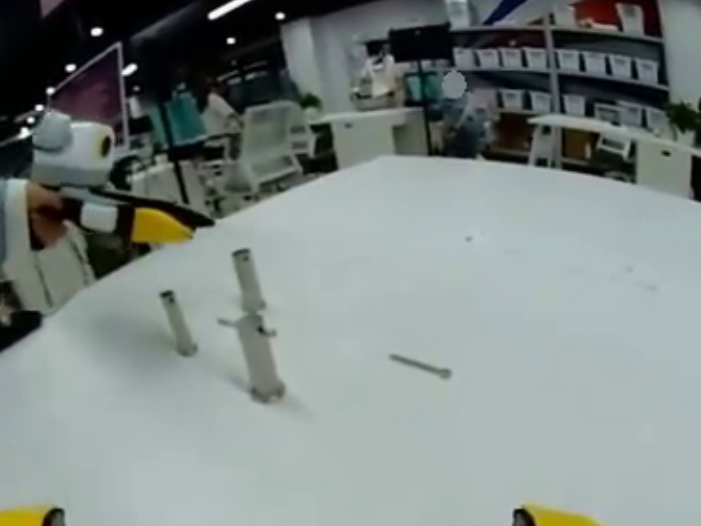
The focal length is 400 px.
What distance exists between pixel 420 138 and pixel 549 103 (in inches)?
76.90

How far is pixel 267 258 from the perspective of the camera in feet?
1.798

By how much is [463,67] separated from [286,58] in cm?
267.6

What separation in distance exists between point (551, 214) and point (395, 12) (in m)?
5.496

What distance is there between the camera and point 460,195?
0.738 meters

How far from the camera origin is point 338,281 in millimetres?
453

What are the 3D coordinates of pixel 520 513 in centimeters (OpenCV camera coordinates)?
(5.4, 6.9, 9.4)

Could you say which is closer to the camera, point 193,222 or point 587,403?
point 587,403

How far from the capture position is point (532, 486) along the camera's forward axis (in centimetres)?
18.9

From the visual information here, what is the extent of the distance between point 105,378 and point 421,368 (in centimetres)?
28.9

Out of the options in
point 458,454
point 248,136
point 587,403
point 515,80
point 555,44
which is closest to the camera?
point 458,454

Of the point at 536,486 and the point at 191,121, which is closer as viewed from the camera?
the point at 536,486

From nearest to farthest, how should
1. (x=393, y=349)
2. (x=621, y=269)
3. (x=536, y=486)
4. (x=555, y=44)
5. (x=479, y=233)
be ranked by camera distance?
(x=536, y=486)
(x=393, y=349)
(x=621, y=269)
(x=479, y=233)
(x=555, y=44)

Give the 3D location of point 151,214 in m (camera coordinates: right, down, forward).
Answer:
(-0.166, -0.047, 0.314)

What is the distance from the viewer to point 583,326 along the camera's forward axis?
32.6 cm

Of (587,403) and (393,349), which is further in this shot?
(393,349)

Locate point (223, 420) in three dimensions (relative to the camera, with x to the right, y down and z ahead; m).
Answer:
(-0.090, 0.112, 0.264)

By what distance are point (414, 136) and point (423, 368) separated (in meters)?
3.938

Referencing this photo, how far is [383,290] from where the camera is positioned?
0.422 metres

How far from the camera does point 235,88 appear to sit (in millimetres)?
5345

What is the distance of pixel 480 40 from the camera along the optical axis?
4.503m

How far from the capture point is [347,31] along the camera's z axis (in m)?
5.332

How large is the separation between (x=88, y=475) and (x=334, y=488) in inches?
6.99
